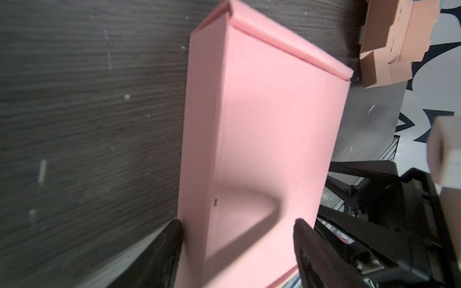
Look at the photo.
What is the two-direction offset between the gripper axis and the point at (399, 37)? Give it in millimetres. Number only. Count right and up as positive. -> [307, 109]
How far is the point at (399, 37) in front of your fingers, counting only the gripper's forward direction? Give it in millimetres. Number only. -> 280
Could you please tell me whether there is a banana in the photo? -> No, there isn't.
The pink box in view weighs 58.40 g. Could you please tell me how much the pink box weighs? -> 58.40 g
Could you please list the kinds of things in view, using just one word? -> Boxes
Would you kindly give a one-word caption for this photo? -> Packaging
